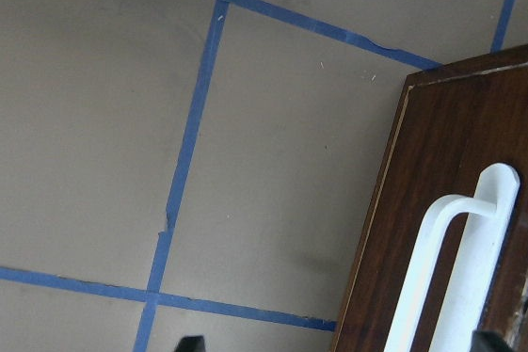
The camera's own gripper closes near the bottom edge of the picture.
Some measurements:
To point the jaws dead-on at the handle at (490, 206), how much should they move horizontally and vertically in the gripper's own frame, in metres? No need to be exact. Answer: Go 0.08 m right and 0.04 m up.
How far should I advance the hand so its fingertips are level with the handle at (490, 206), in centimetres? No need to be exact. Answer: It's 6 cm.
